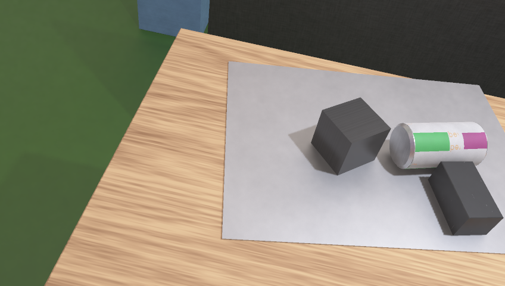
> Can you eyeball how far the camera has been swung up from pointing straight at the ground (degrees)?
42
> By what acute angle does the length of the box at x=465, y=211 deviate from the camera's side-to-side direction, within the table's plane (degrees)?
84
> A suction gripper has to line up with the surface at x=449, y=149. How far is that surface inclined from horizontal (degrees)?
51
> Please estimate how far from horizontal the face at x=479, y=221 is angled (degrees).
90
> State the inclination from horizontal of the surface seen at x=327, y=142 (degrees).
90
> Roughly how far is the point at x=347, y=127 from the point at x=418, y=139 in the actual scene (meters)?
0.10
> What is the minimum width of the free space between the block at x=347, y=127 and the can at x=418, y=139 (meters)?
0.03
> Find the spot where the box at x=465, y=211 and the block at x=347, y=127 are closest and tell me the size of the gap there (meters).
0.08
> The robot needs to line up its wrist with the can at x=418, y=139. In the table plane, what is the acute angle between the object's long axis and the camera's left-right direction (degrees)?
8
